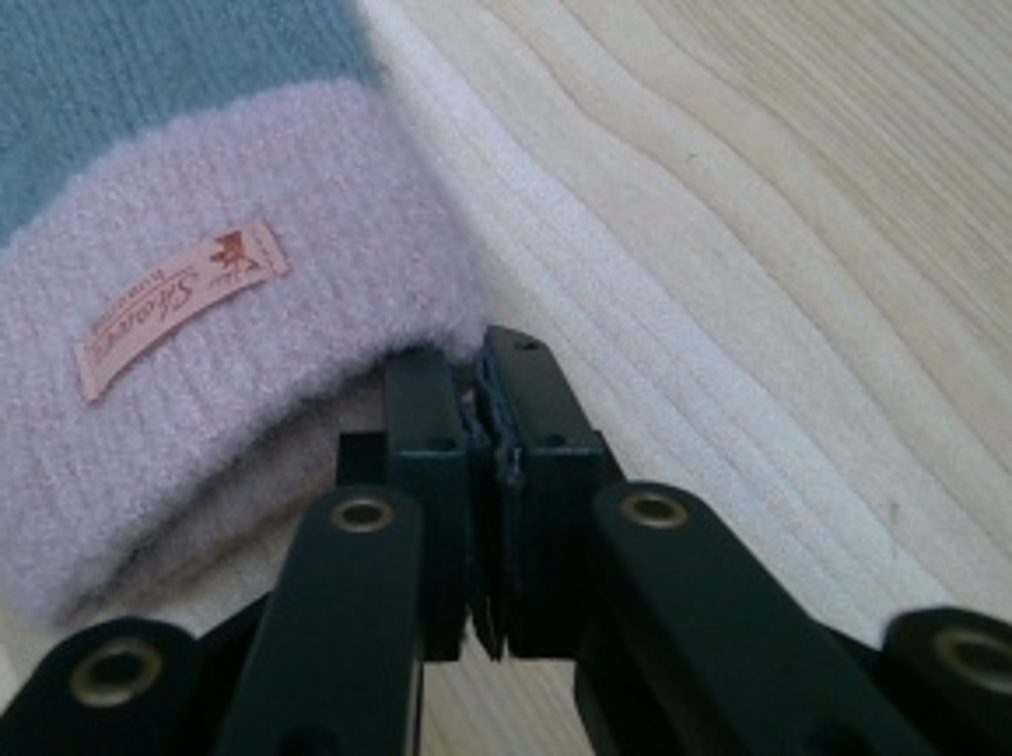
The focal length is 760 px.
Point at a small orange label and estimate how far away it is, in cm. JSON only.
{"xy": [183, 306], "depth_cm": 11.5}
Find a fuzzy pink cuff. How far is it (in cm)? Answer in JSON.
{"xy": [183, 376], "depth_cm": 11.1}
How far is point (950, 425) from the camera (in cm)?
13.9
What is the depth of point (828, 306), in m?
0.146
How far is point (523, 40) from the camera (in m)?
0.162
